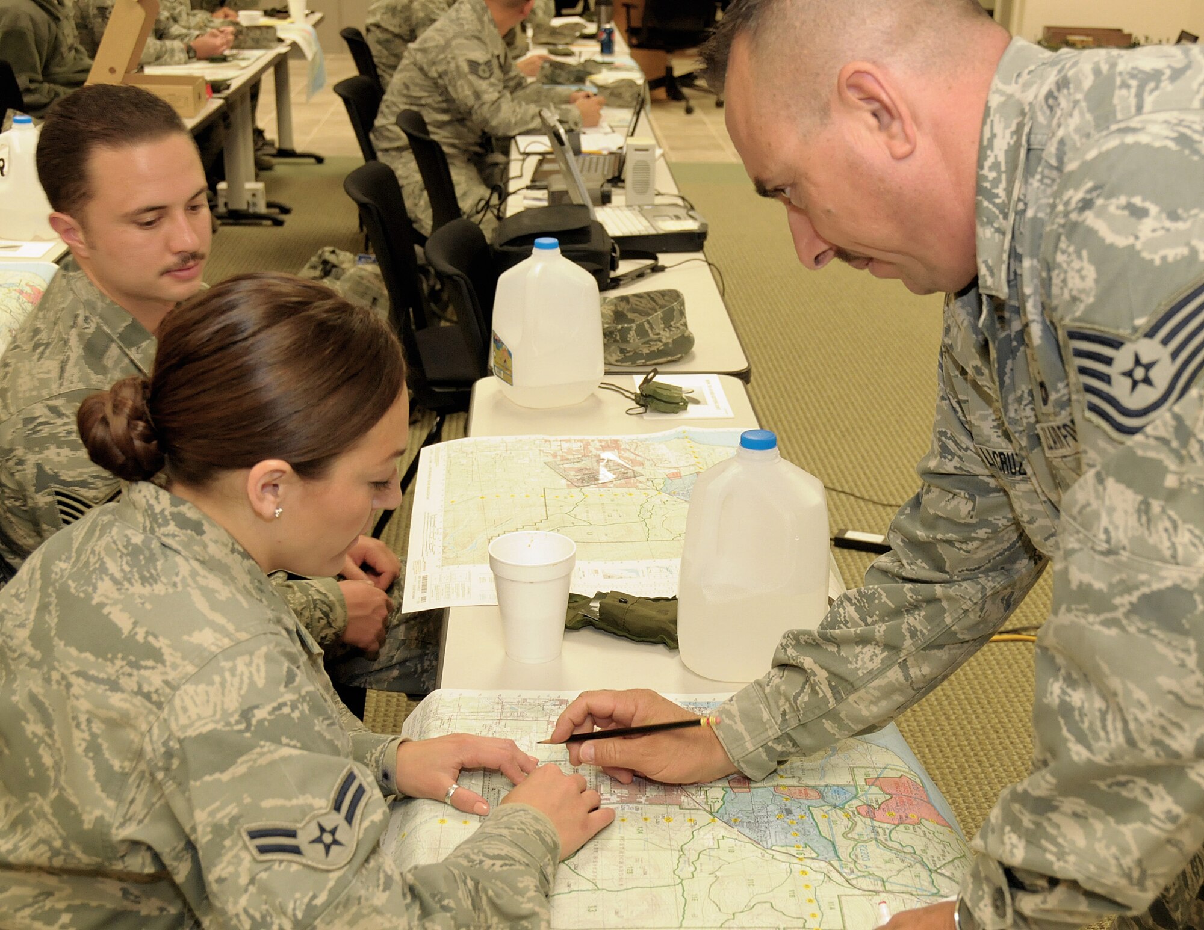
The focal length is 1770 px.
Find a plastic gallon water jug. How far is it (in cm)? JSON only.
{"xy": [750, 559], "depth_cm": 176.7}
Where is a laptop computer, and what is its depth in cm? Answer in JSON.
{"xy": [627, 216], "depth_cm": 340.4}
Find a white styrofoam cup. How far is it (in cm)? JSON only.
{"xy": [532, 591], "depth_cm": 178.4}
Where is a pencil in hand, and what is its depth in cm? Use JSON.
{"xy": [637, 730], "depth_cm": 164.5}
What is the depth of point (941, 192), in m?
1.378
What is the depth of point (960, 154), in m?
1.359
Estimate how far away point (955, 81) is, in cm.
136.0
